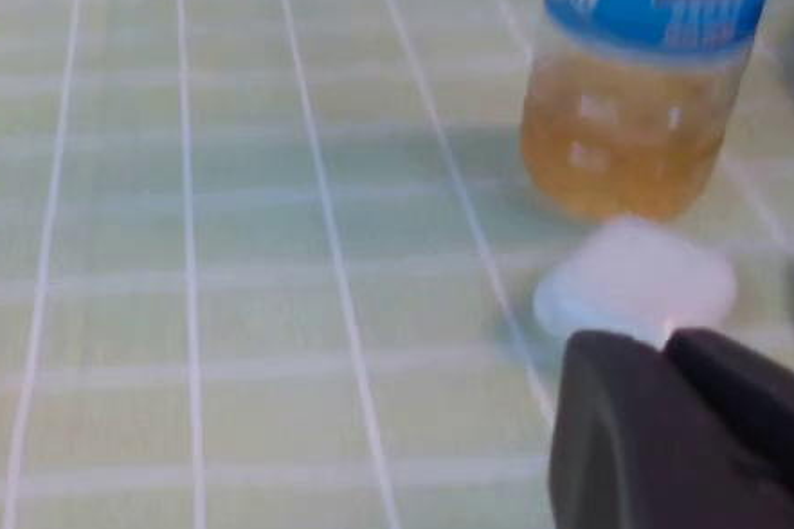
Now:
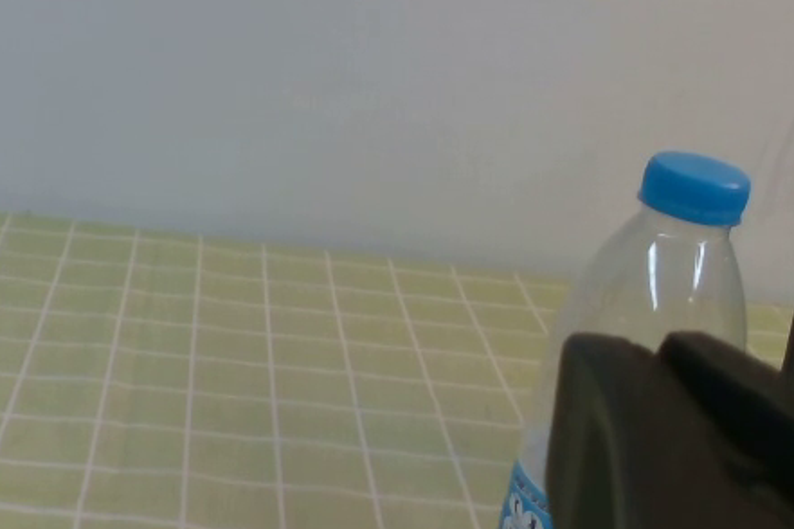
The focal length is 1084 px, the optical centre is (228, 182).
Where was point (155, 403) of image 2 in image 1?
out of view
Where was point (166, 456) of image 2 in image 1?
[158, 16]
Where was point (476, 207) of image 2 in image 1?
out of view
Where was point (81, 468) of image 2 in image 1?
[64, 40]
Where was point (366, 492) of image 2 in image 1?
[388, 18]
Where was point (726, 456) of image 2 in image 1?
on the gripper
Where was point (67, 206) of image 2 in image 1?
out of view
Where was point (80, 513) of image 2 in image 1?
[68, 81]
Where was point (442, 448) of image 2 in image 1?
out of view
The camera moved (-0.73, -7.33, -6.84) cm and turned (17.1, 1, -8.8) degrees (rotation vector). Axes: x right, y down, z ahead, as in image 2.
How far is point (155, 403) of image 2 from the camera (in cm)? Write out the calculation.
Match in image 1: out of view, so can't triangulate
Depth ≈ 60.0 cm
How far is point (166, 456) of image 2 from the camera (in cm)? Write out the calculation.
Match in image 1: (158, 16)
Lens distortion: small
Corrected for the turn = (158, 16) rotated by (-17.1, -1, 8.8) degrees = (140, 330)
Disparity in y = 330 - 456 = -126 px
Pixels from centre = 330 - 182 = 148 px
Depth = (focal length * move down - pixels from centre * move ahead) / disparity = (1084 * (-7.33) - 148 * (-6.84)) / (-126) = (-7945.72 - (-1012.32)) / (-126) = -6933.4 / (-126) = 55.0 cm
